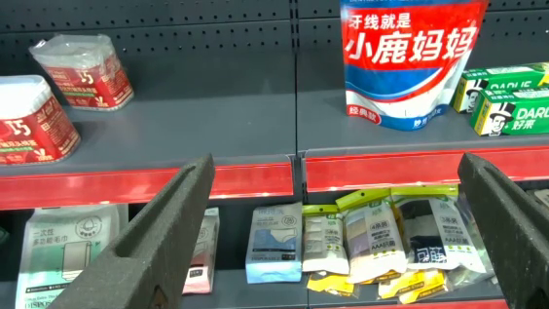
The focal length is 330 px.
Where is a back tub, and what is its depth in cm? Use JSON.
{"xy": [84, 67], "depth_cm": 40.9}
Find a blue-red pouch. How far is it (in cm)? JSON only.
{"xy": [414, 58], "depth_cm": 34.0}
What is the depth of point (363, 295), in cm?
67.7
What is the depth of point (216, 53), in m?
0.58
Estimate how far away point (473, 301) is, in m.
0.67
